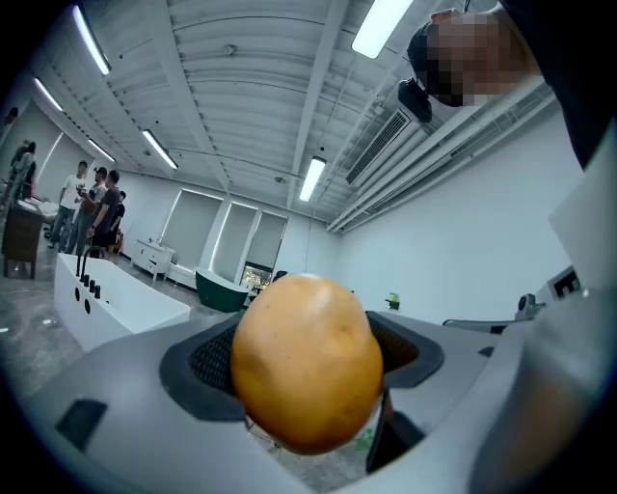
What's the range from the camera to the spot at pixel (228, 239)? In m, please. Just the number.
3.51

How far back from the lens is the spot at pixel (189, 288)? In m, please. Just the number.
2.94

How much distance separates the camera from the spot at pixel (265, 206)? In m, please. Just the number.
3.81

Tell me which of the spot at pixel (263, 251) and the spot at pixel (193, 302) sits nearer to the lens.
spot at pixel (193, 302)

